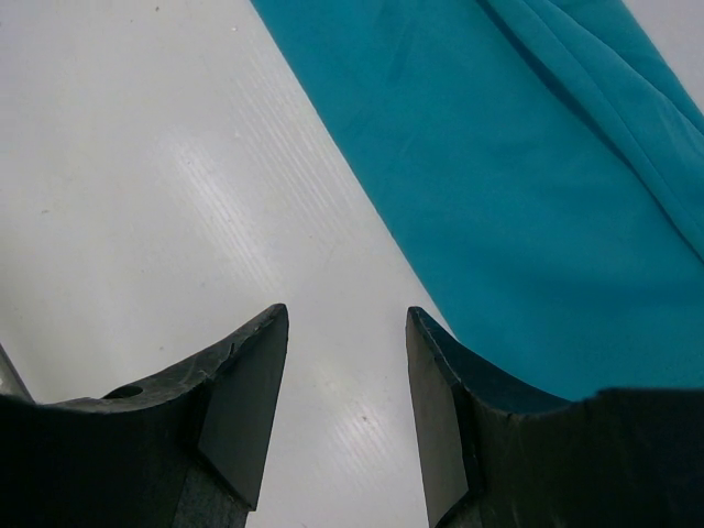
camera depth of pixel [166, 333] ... 0.32 meters
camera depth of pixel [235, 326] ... 0.31 meters
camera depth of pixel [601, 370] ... 0.25 meters
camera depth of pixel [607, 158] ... 0.23 meters
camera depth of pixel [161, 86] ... 0.31 meters
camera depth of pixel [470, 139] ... 0.25 meters
